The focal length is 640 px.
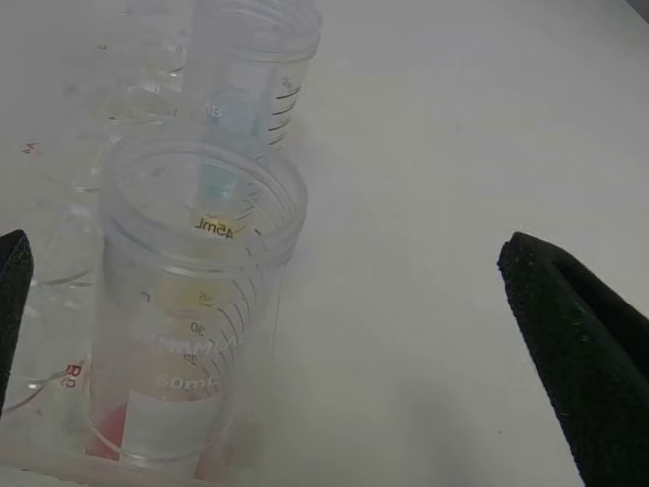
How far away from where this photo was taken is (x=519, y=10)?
63.2 centimetres

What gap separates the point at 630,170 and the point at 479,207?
13.2 centimetres

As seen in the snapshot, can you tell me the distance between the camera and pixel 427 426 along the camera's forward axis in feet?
0.77

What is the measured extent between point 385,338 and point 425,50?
309 mm

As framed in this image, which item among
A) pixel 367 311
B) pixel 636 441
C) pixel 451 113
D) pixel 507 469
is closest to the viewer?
pixel 636 441

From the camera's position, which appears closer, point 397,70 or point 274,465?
point 274,465

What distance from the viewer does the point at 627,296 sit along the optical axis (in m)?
0.33

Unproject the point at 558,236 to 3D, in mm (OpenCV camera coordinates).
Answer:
(117, -3, 352)

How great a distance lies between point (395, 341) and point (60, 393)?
13.1 centimetres

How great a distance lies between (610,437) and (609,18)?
664mm

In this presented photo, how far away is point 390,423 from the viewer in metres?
0.23

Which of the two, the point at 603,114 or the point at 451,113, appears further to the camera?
the point at 603,114

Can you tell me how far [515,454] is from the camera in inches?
9.26

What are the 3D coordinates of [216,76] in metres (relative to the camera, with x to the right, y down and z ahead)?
(-0.068, -0.104, 0.397)

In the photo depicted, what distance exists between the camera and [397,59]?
1.579 feet

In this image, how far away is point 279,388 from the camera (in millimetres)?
228

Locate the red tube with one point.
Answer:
(181, 314)

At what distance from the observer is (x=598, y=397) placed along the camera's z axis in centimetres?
10.1
